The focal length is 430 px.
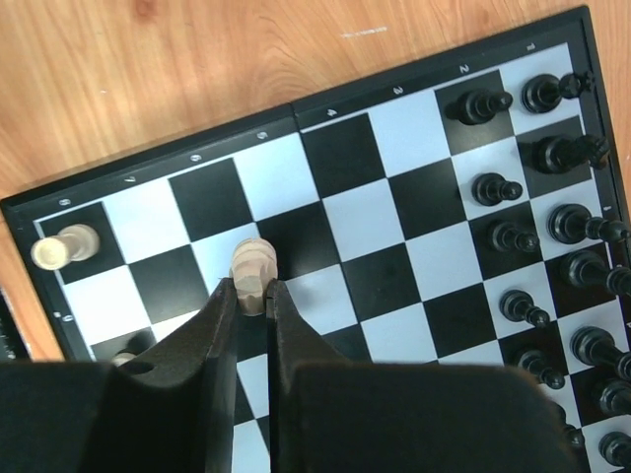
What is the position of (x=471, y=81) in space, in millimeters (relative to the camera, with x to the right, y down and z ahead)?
(70, -71, 199)

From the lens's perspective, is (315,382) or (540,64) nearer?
(315,382)

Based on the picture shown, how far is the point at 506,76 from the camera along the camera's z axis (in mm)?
201

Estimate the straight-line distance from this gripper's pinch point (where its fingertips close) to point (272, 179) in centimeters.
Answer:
6.4

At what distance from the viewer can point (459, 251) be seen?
8.31 inches

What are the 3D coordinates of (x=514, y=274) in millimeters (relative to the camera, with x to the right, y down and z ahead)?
(96, 18, 217)

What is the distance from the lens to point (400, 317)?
0.212 m

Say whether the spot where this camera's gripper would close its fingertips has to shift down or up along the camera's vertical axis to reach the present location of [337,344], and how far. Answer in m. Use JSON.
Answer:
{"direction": "down", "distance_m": 0.034}

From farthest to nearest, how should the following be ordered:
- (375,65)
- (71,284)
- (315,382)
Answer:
(375,65) → (71,284) → (315,382)

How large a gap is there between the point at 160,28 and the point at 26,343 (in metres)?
0.172

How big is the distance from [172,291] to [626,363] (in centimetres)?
20.7

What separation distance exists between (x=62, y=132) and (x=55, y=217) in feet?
0.139

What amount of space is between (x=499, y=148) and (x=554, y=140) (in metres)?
0.023

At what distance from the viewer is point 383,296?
209 millimetres

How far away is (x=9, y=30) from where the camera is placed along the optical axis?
181mm

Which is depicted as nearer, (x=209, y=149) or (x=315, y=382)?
(x=315, y=382)

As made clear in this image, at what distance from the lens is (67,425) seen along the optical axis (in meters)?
0.031

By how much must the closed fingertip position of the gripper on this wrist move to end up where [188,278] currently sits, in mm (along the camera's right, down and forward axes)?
(-38, 1, 47)

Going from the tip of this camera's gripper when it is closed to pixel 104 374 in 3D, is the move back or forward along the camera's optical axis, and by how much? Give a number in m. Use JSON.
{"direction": "back", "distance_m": 0.111}

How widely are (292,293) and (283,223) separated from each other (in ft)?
0.111

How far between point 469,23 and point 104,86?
0.585 ft

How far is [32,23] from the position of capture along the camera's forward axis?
0.182 meters

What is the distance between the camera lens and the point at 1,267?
0.645ft

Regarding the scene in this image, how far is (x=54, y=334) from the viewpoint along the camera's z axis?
0.190 m

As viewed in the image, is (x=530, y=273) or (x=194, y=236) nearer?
(x=194, y=236)

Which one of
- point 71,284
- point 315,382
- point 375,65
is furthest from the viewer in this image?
point 375,65

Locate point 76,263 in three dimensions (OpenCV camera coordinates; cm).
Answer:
(-11.1, 1.3, 18.6)
